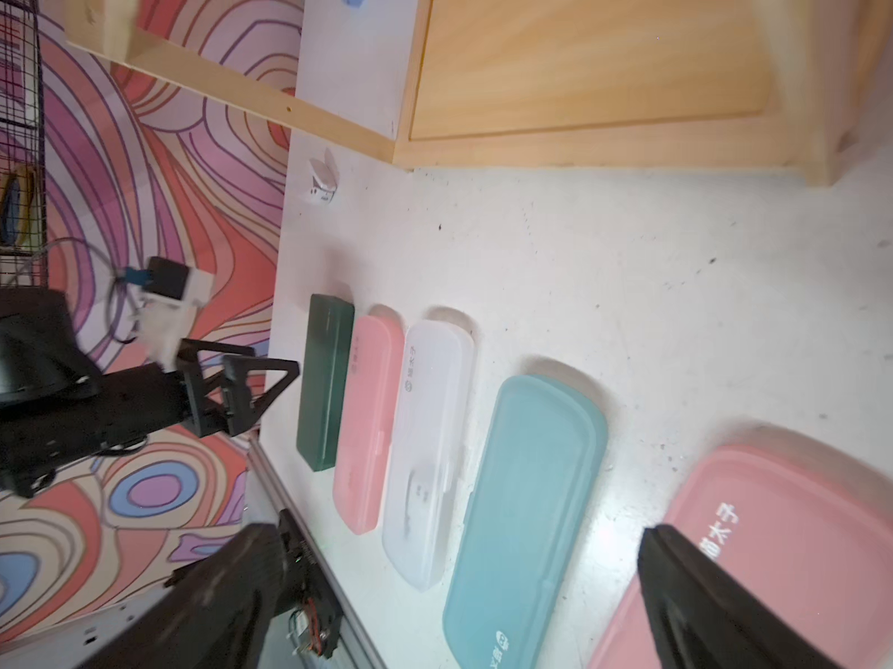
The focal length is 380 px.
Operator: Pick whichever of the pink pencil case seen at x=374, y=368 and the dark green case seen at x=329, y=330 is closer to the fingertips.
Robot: the pink pencil case
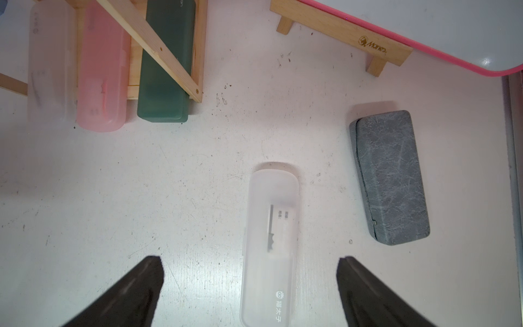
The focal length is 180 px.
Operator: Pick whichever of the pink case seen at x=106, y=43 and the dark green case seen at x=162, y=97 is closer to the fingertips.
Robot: the dark green case
